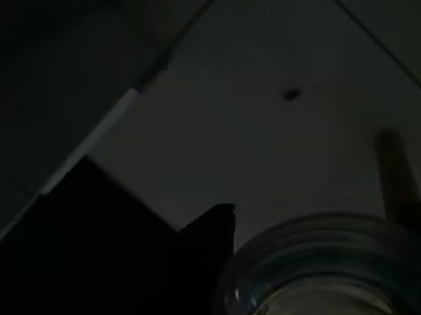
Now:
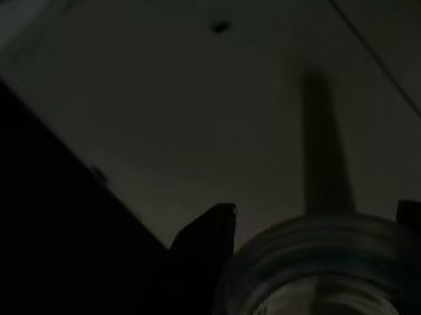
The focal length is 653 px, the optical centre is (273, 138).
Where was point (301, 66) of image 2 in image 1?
[373, 123]
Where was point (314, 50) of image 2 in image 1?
[384, 107]
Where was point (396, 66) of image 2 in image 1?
out of view
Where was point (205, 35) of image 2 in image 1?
[278, 102]
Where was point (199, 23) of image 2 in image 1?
[271, 91]
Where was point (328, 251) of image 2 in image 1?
on the gripper
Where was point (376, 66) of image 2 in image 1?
out of view
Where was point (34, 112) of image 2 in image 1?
[124, 184]
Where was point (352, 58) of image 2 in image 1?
out of view
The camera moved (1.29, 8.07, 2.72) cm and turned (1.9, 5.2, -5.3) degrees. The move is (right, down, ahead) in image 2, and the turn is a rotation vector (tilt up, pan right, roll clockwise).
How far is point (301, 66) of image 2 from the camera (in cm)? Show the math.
Match in image 1: (373, 123)
Lens distortion: small
Corrected for the turn = (373, 123) rotated by (-1.9, -5.2, 5.3) degrees = (313, 151)
Shift in y = 151 - 66 = 85 px
Pixels from centre = 151 - 138 = 13 px
Depth = (focal length * move down - pixels from centre * move ahead) / shift = (653 * 8.07 - 13 * 2.72) / 85 = (5269.71 - 35.36) / 85 = 5234.35 / 85 = 61.6 cm
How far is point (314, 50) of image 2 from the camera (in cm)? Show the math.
Match in image 1: (384, 107)
Lens distortion: small
Corrected for the turn = (384, 107) rotated by (-1.9, -5.2, 5.3) degrees = (325, 136)
Shift in y = 136 - 50 = 86 px
Pixels from centre = 136 - 138 = -2 px
Depth = (focal length * move down - pixels from centre * move ahead) / shift = (653 * 8.07 - (-2) * 2.72) / 86 = (5269.71 - (-5.44)) / 86 = 5275.15 / 86 = 61.3 cm
